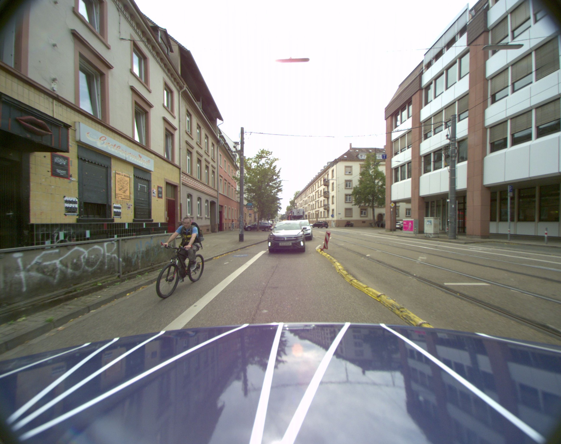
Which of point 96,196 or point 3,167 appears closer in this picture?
point 3,167

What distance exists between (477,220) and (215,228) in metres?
24.1

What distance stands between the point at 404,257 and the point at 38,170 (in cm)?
1296

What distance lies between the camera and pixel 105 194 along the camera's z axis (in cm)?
798

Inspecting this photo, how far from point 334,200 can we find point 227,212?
27.2 metres

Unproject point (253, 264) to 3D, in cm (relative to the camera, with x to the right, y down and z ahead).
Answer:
(-109, 155, 761)

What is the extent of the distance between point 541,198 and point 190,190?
25.9 meters

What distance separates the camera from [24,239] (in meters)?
5.37

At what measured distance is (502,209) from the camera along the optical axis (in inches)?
746

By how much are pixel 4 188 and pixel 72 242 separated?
2.11m

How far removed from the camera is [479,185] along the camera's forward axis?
1410 cm

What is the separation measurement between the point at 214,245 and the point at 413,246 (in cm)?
1240

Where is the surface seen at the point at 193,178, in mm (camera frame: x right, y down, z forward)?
(-7411, -3824, 16512)

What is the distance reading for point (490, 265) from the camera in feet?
23.0

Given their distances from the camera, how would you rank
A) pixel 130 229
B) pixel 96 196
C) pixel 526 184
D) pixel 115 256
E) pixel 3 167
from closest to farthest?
pixel 115 256
pixel 3 167
pixel 96 196
pixel 130 229
pixel 526 184

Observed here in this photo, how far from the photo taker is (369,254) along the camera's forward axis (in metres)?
9.19

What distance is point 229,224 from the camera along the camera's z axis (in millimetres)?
30195

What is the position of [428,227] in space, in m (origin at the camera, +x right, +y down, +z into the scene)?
(12.26, 0.32, 16.44)

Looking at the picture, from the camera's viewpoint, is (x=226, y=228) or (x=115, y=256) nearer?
(x=115, y=256)

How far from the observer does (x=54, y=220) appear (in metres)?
6.10

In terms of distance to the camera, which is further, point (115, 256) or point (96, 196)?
point (96, 196)

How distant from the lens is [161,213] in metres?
11.9

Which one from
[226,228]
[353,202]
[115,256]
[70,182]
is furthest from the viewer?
[353,202]
